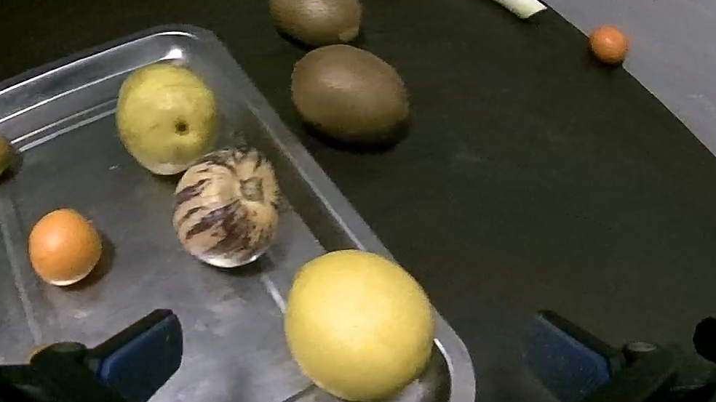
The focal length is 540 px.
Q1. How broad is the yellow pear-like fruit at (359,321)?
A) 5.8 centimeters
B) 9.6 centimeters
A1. A

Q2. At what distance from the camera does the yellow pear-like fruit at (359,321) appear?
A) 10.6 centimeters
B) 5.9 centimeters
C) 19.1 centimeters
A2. C

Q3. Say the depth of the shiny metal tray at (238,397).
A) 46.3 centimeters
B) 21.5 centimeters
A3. B

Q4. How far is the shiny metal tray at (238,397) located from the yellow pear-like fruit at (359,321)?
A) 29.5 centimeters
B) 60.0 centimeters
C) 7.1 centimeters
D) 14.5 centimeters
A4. C

